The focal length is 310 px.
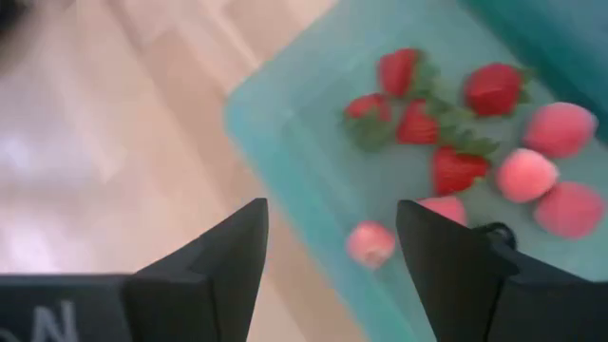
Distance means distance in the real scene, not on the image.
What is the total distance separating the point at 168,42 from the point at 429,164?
26.2 cm

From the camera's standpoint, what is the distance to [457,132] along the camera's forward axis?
0.195 meters

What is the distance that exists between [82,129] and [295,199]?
24.2cm

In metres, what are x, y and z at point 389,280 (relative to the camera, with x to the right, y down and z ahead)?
(0.061, 0.078, 0.221)

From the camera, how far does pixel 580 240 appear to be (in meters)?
0.191

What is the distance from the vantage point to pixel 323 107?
247 millimetres

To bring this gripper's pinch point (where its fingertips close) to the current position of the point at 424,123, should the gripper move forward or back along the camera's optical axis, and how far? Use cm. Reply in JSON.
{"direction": "forward", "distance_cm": 8.9}

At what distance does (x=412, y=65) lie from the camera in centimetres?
20.8

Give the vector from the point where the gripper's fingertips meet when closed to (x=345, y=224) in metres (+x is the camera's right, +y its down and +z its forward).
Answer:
(0.020, 0.021, 0.124)

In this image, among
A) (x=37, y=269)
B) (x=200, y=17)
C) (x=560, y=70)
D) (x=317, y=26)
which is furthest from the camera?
(x=37, y=269)

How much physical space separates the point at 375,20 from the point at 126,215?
0.917 ft

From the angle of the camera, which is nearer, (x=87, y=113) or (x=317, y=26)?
(x=317, y=26)

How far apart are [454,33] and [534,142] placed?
96 mm

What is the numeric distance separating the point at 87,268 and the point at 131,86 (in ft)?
0.597

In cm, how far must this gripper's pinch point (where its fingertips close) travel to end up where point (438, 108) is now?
13.3

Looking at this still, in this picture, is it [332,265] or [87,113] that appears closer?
[332,265]

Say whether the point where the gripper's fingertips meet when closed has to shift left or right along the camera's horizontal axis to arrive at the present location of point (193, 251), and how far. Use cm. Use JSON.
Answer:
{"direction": "left", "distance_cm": 3.6}

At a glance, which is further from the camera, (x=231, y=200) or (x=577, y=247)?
(x=231, y=200)

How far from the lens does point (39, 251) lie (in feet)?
1.034

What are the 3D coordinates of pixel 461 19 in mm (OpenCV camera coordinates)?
(113, -111, 222)

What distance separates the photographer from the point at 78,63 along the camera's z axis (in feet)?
1.067

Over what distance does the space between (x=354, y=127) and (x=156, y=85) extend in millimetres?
203

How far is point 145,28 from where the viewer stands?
304mm

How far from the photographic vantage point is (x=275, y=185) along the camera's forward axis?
0.252m

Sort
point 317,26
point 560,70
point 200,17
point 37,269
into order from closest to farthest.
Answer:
point 560,70 → point 317,26 → point 200,17 → point 37,269

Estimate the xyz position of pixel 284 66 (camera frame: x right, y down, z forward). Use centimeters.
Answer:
(-1.7, -8.9, 25.9)

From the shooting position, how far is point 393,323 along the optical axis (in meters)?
0.217
